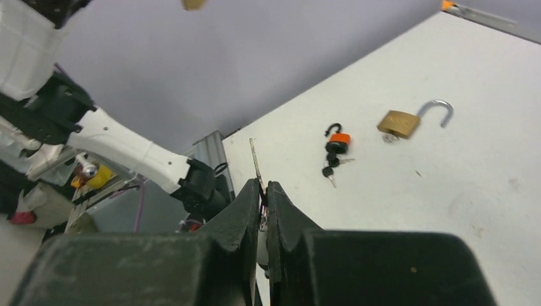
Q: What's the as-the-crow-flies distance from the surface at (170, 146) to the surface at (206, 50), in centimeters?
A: 31.3 centimeters.
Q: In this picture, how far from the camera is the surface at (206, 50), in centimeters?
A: 68.5 centimeters.
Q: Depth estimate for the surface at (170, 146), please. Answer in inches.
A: 32.9 inches.
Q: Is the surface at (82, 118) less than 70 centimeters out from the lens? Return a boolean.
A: True
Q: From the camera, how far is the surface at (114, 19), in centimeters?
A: 58.9 centimeters.
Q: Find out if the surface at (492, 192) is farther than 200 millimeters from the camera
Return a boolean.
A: True
